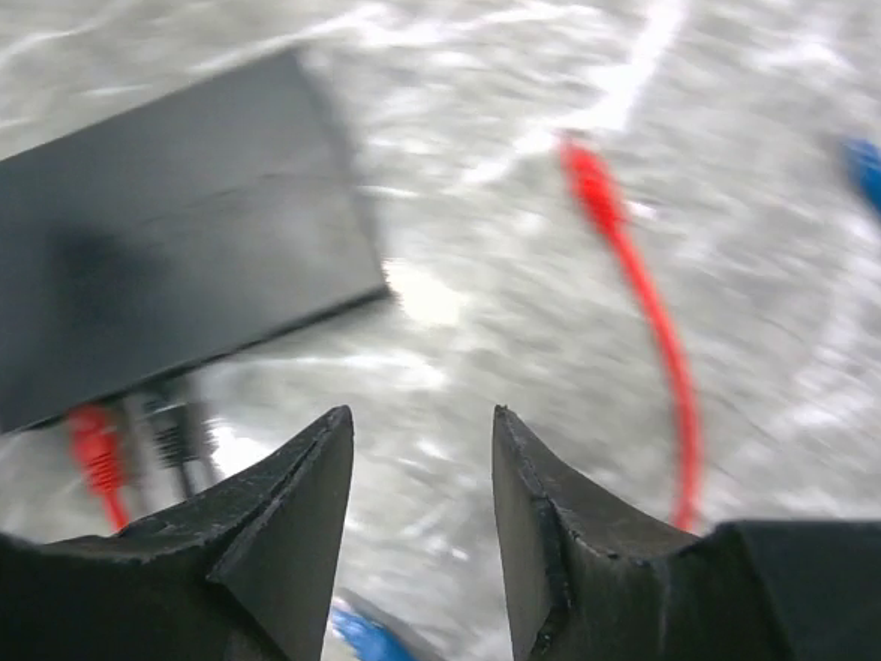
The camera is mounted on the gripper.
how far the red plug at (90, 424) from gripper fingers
15.0 centimeters
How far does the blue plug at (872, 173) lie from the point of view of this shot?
23.3 centimeters
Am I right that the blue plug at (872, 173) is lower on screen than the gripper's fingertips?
no
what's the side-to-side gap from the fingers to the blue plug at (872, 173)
right: 17.7 centimeters
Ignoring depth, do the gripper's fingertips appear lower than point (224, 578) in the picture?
no
